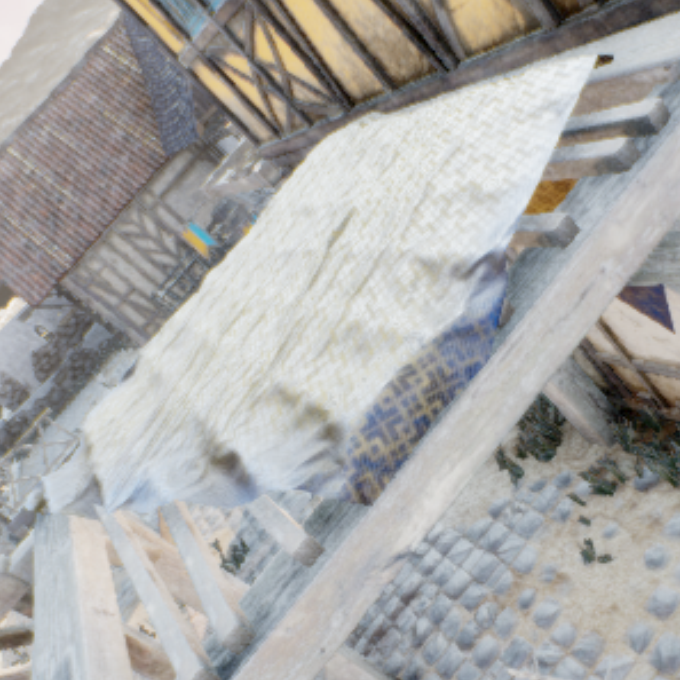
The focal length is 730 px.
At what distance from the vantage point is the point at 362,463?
6.08 ft

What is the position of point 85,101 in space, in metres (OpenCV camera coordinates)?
(-6.88, -6.34, 22.72)

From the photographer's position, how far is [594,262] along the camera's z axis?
200cm

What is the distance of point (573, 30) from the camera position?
292cm

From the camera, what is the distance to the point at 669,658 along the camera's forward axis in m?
3.98

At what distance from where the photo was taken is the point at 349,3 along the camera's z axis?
4.10 metres

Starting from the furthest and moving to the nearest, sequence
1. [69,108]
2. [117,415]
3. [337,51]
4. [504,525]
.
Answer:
[69,108]
[504,525]
[337,51]
[117,415]

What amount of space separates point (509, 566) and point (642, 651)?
1470 millimetres

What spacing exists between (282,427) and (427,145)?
4.66 ft

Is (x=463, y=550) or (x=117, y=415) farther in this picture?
(x=463, y=550)

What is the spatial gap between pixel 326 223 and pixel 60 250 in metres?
19.0

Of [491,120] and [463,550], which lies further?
[463,550]

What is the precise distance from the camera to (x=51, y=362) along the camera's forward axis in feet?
89.2

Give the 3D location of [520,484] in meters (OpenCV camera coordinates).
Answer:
(1.58, 1.27, 6.11)

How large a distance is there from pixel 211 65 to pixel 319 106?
1321mm

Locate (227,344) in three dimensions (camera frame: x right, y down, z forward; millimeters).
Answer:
(-476, 48, 3339)

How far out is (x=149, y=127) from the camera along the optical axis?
71.7 feet

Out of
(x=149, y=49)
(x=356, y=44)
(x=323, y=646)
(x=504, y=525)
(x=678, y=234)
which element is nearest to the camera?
(x=323, y=646)

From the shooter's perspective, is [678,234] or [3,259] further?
[3,259]

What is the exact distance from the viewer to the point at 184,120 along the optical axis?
1800 centimetres

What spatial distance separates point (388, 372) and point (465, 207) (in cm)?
71

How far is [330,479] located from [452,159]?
1.39m

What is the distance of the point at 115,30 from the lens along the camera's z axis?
23418 millimetres
